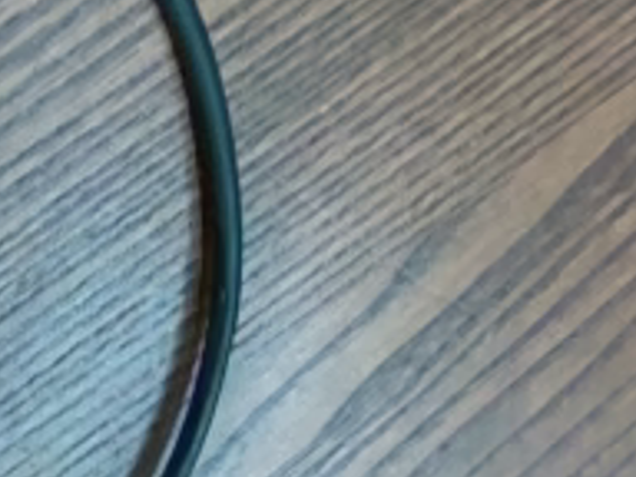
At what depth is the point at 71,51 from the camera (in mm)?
142

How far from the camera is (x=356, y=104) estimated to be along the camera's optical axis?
6.60 inches

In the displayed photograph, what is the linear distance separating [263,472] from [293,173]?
53mm

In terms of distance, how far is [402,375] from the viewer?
0.192 metres

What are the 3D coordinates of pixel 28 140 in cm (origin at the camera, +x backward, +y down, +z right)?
(-14.3, -1.4, -3.9)

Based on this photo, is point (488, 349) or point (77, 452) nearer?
point (77, 452)

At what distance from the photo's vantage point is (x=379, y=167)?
6.85 inches

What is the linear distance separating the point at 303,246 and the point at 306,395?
27 mm

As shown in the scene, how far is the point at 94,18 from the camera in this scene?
14.2 centimetres

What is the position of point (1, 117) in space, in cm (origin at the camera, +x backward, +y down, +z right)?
(-14.0, -1.6, -4.2)

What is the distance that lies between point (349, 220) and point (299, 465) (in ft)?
0.146

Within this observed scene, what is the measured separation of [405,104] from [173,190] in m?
0.039

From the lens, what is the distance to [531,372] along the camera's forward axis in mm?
207

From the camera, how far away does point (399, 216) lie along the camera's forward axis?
0.588 ft

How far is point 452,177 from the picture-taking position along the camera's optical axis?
0.596 ft

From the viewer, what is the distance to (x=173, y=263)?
0.531ft

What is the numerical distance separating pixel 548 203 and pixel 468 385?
0.034 metres

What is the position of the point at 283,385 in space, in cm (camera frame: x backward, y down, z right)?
(-18.0, 2.4, -0.6)
